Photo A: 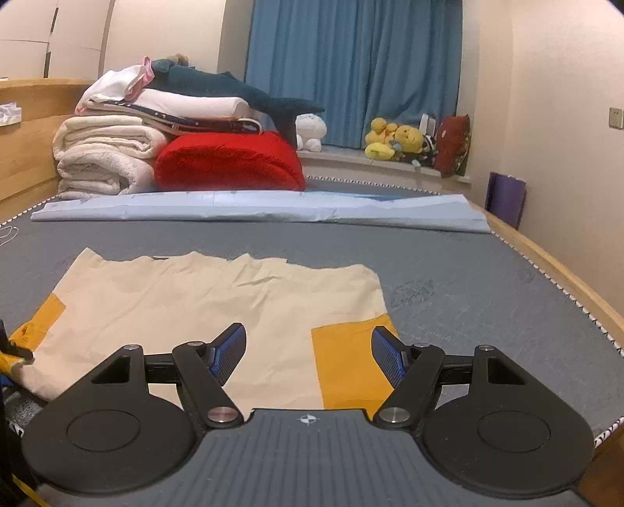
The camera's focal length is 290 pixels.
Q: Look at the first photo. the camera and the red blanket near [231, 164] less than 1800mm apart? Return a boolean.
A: True
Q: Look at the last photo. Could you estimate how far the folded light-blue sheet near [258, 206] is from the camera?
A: 941mm
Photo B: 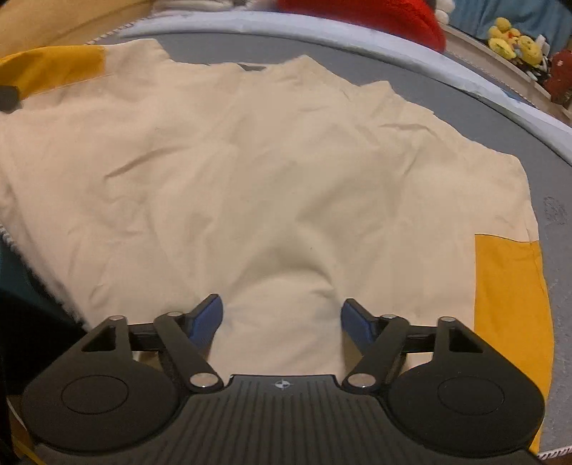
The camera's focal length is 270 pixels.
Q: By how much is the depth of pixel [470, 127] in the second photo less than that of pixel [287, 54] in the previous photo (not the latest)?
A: 1418mm
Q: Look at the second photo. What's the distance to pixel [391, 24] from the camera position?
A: 591mm
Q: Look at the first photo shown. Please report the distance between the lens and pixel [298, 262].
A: 671mm
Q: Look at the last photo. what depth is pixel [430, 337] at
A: 78mm
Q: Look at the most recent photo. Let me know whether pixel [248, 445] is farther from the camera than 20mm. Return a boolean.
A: True
